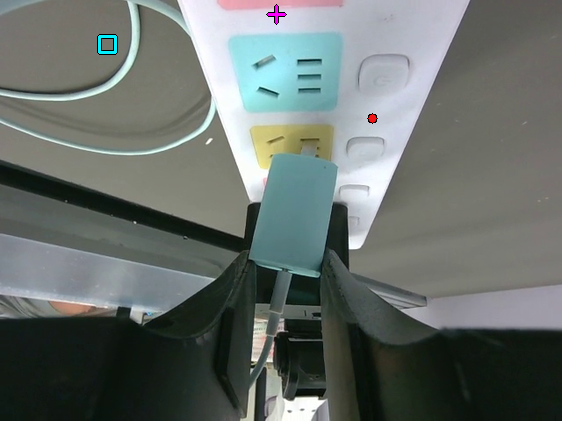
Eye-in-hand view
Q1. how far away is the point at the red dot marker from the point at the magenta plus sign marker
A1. 0.055 meters

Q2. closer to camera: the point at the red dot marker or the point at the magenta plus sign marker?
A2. the point at the magenta plus sign marker

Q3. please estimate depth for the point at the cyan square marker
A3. 0.139 meters

